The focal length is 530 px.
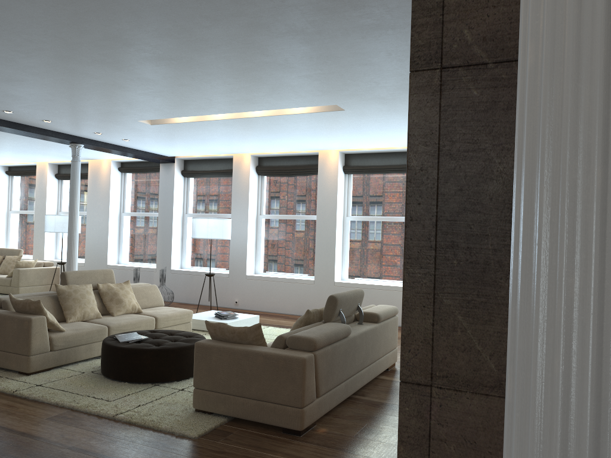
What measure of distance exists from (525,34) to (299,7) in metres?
3.33

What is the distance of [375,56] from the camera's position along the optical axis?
14.5ft

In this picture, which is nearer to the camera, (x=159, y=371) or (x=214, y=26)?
(x=214, y=26)

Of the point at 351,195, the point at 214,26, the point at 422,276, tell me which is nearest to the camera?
the point at 422,276

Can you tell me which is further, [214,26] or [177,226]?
[177,226]

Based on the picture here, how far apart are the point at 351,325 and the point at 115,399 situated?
2296 millimetres

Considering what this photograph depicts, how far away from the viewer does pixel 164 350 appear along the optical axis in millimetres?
5059

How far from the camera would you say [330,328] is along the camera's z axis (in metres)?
4.49

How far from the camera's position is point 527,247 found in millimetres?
437

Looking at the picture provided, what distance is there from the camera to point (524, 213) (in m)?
0.44

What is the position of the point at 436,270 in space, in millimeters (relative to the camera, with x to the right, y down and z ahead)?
(414, 131, 1673)

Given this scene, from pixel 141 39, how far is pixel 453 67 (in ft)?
10.7

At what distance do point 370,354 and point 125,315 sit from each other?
3237 mm

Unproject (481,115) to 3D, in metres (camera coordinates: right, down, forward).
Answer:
(0.54, -0.35, 1.62)

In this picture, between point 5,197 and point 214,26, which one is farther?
point 5,197

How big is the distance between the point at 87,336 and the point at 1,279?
662 cm

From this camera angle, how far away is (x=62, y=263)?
36.3 feet

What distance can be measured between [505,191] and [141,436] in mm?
3254

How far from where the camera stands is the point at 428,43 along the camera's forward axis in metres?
1.70

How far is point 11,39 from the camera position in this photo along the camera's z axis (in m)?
4.31

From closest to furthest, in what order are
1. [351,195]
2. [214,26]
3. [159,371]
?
[214,26]
[159,371]
[351,195]

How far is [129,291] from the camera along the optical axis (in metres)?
6.96

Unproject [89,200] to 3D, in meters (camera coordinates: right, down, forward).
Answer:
(-4.93, -0.66, 12.06)
